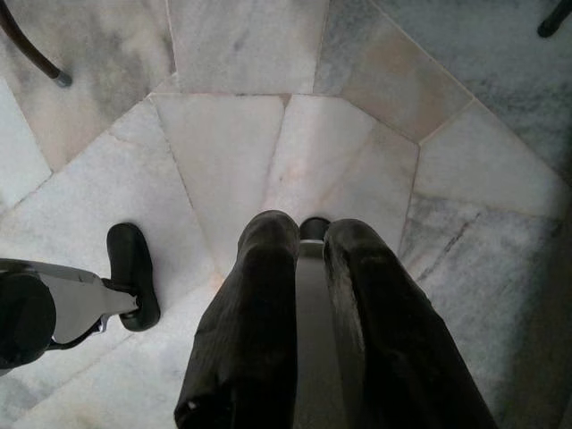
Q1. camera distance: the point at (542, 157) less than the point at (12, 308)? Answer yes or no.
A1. No

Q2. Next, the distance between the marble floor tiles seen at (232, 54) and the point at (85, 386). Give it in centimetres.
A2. Approx. 68.0 centimeters

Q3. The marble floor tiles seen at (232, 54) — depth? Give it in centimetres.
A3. Approx. 62.1 centimeters

